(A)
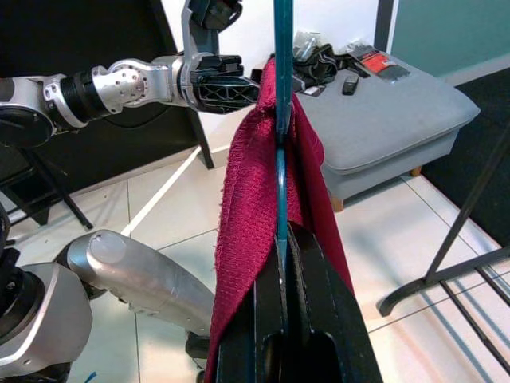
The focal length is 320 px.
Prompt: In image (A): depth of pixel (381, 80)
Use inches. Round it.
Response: 43

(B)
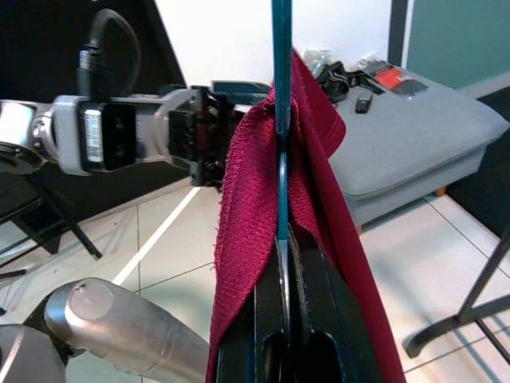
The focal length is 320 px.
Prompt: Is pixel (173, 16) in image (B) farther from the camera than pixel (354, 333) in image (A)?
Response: yep

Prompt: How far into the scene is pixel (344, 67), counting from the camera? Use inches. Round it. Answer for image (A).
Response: 47

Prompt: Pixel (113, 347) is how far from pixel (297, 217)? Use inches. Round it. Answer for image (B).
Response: 16

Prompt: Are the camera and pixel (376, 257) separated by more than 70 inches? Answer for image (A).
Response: nope

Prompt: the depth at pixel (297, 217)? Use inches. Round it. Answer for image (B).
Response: 4

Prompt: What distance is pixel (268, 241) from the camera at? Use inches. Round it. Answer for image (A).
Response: 3

